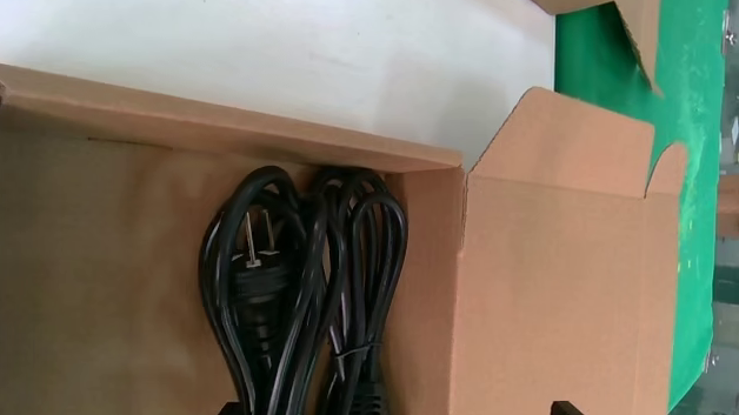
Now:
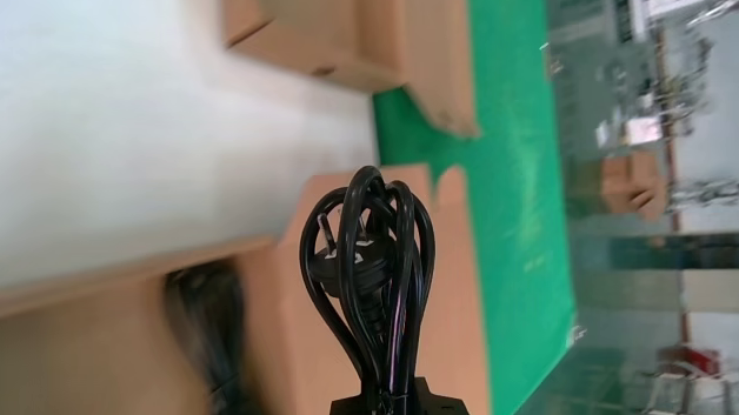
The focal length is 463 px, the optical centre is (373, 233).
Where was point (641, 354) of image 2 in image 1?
[727, 395]
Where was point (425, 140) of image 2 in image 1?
[606, 88]
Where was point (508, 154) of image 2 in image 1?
[678, 129]
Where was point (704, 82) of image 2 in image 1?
out of view
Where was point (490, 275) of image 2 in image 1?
hidden
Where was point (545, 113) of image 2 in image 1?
[716, 91]
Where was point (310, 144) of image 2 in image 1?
[492, 59]
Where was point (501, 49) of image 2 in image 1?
[687, 2]
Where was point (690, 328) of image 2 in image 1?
out of view
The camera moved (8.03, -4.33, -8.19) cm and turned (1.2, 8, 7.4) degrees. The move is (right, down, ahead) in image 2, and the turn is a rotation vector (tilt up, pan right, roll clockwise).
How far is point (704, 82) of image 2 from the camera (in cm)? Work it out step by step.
Same point in image 1: out of view, so can't triangulate
Depth ≈ 572.9 cm
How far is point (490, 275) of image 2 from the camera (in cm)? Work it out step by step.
Same point in image 1: hidden, so can't triangulate
Depth ≈ 66.3 cm
